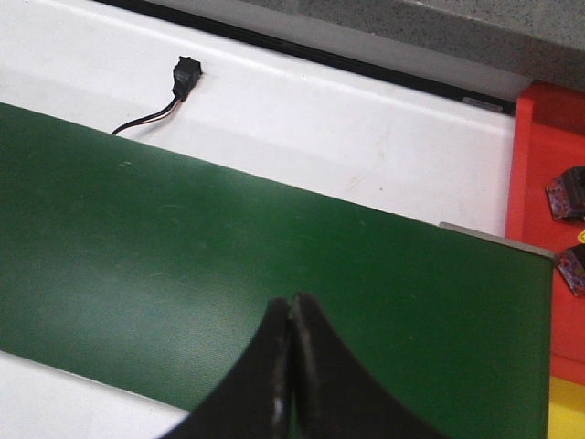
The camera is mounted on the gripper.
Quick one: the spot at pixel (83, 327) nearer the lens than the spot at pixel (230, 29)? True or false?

True.

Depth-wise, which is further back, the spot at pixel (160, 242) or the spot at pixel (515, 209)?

The spot at pixel (515, 209).

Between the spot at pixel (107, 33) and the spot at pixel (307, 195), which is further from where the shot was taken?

The spot at pixel (107, 33).

